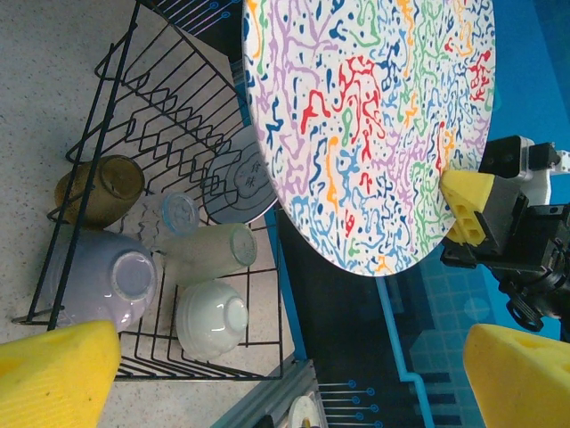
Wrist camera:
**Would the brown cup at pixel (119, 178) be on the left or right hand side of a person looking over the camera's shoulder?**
left

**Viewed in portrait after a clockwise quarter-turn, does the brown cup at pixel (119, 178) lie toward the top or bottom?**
top

